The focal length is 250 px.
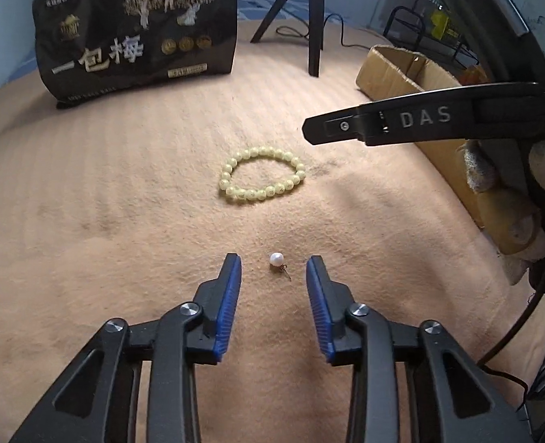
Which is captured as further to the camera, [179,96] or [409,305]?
[179,96]

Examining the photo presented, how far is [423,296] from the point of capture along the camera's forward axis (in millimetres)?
160

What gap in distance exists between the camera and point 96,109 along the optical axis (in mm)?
200

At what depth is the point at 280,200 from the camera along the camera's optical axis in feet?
0.594

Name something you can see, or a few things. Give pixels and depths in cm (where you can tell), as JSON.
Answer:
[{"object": "black printed bag", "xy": [135, 27], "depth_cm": 17.0}, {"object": "small pearl earring", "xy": [275, 259], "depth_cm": 15.4}, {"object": "pale yellow bead bracelet", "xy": [261, 180]}, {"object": "black tripod", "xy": [316, 13], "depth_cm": 24.0}, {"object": "thin cable", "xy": [342, 31]}]

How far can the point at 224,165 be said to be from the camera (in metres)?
0.183

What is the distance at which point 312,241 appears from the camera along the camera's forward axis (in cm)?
16.9

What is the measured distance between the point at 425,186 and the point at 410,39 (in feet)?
8.325

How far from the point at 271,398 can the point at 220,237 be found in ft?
0.346

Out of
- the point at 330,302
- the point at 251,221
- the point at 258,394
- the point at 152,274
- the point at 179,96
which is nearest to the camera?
the point at 330,302

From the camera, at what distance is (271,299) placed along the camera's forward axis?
0.146 m

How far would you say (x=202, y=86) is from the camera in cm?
23.8

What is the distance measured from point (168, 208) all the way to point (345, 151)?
16.2 cm

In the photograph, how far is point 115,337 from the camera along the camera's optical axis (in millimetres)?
61

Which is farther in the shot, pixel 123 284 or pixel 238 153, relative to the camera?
pixel 238 153

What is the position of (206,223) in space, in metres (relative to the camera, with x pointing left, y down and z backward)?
(0.044, 0.001, -0.162)

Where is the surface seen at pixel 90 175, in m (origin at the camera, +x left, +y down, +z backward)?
(0.148, -0.034, -0.162)

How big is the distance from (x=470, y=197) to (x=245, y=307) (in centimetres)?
24.6
